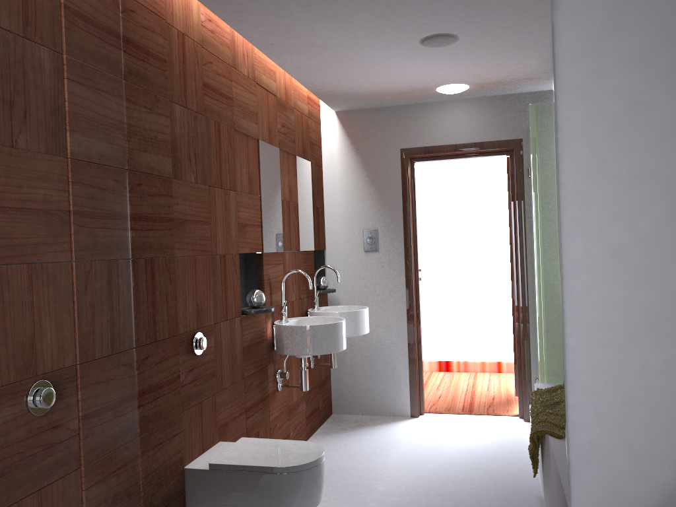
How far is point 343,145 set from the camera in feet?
6.15

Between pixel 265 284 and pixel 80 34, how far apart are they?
0.99m

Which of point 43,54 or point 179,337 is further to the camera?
point 179,337

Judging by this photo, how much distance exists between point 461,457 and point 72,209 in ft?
4.65

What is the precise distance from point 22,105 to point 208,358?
97 cm

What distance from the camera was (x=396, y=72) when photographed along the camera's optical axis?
1.83 metres

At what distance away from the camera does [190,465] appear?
80.3 inches

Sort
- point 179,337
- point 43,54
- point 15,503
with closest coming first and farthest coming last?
point 15,503 < point 43,54 < point 179,337

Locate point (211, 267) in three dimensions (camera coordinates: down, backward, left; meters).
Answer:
(0.05, -2.00, 0.43)

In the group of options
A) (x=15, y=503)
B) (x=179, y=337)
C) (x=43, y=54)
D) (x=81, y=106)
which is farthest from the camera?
(x=179, y=337)

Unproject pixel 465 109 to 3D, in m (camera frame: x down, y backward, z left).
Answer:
(-0.44, -1.77, -0.39)

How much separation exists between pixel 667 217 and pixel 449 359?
0.74 m

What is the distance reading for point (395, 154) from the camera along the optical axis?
1.83 m

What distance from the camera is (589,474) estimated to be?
5.65 feet

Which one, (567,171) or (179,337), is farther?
(179,337)

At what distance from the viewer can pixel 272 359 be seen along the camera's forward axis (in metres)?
1.95

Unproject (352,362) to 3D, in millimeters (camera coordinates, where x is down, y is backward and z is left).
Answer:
(351, -1881, -46)

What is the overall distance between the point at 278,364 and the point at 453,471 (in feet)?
2.12

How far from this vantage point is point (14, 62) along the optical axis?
1609 mm

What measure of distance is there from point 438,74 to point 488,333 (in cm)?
80

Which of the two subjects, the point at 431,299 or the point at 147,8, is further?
the point at 147,8

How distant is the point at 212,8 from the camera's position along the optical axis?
6.51 feet

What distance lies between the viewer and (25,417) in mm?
1602
